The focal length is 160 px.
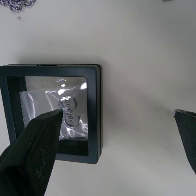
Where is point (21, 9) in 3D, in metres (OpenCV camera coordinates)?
(-0.059, -0.068, 0.124)

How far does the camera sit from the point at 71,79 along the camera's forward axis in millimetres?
121

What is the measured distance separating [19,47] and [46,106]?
54 mm

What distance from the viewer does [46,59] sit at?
129 mm

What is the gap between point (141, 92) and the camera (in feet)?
0.39

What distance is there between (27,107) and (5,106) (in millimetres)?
16

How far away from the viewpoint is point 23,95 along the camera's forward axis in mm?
131

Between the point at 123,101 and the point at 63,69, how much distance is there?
50 mm

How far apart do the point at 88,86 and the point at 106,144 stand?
0.05 m

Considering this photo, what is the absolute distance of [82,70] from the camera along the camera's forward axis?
10.7 cm

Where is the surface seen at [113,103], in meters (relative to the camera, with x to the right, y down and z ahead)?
(0.012, 0.004, 0.124)

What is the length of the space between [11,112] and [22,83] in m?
0.02

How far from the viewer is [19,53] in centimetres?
13.3

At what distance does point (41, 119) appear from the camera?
7.6cm

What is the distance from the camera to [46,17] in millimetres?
121

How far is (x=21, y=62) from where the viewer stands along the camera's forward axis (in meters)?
0.14

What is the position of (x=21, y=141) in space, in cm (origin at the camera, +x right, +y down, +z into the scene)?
(-3.0, 1.7, 6.3)

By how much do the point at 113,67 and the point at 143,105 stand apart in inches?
1.41
